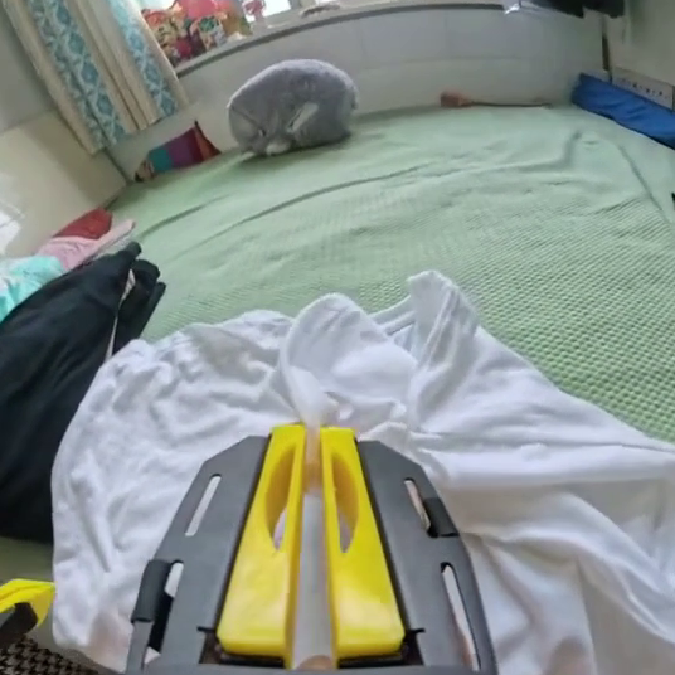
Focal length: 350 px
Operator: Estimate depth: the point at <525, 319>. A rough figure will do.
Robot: That's 29 cm.
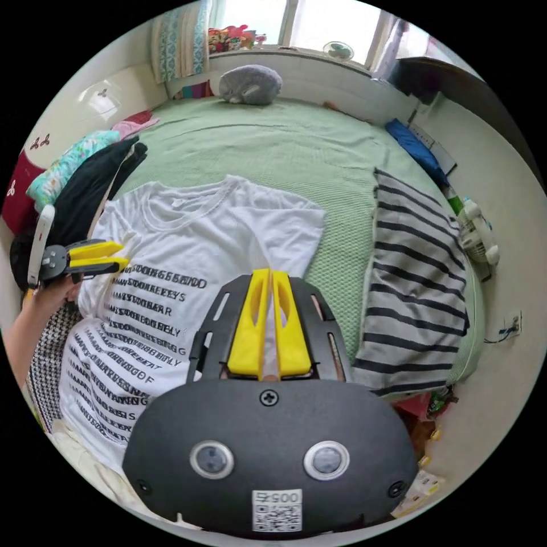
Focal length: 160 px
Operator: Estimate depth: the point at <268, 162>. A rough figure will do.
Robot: That's 34 cm.
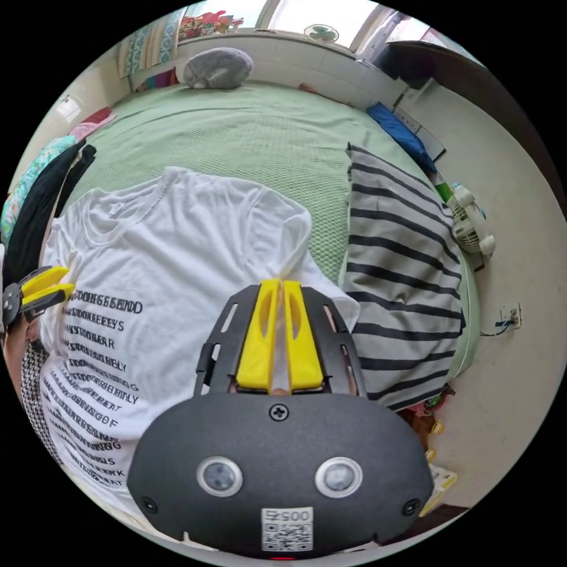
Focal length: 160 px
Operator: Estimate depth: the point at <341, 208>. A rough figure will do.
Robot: That's 25 cm.
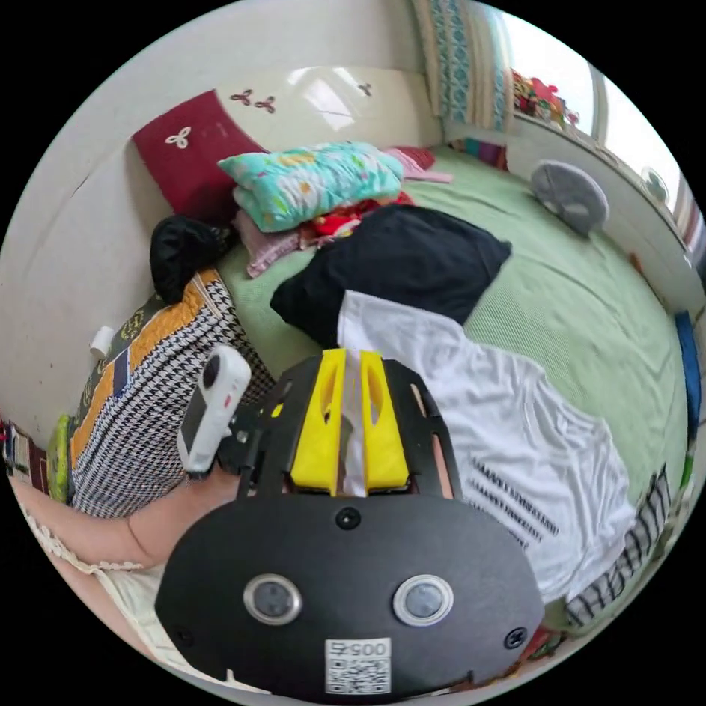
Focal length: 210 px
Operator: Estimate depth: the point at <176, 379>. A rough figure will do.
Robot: That's 47 cm.
